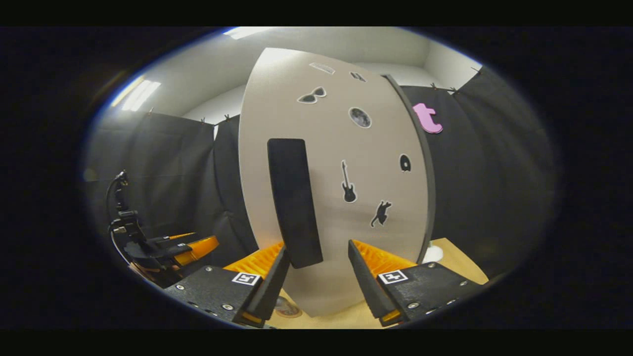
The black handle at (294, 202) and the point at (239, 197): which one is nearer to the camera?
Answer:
the black handle at (294, 202)
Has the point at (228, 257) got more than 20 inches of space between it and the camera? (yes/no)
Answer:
yes
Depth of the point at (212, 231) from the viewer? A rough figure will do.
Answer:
30 inches
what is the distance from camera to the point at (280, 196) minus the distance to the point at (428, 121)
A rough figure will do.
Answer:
-24 inches
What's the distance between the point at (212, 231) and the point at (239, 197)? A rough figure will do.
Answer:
12 inches
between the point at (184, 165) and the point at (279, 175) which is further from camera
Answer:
the point at (184, 165)
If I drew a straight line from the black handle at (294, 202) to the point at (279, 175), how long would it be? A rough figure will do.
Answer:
1 inch
